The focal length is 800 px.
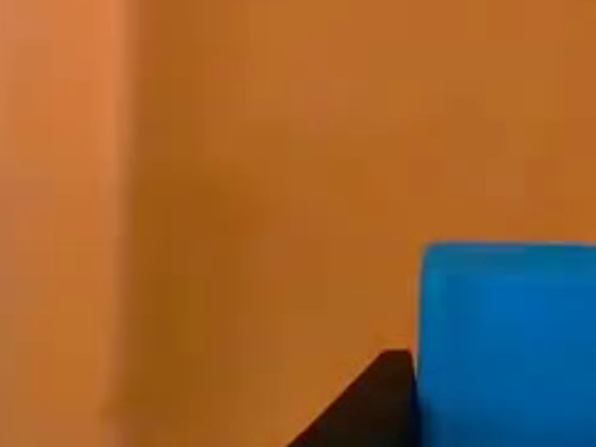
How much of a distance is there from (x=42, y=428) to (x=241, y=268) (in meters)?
0.039

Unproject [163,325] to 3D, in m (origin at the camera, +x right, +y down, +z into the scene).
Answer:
(-0.020, 0.016, 0.126)

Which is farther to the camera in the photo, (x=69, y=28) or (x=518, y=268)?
(x=69, y=28)

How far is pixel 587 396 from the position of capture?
8.0cm

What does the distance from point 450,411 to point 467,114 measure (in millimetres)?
59

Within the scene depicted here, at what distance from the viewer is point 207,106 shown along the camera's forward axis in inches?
4.73

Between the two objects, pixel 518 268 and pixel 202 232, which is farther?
pixel 202 232

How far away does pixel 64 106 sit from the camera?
0.117 m

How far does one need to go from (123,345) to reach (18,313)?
0.016m

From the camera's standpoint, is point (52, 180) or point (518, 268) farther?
point (52, 180)

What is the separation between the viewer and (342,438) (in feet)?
0.251

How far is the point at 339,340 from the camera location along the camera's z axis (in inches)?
5.16

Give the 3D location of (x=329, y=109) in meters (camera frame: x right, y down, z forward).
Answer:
(0.005, -0.017, 0.123)

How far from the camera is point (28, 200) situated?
11.9cm

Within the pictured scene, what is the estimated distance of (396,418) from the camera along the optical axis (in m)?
0.080

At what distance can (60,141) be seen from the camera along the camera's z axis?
0.118 m

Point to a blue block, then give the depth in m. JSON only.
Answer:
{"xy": [526, 416], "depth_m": 0.081}
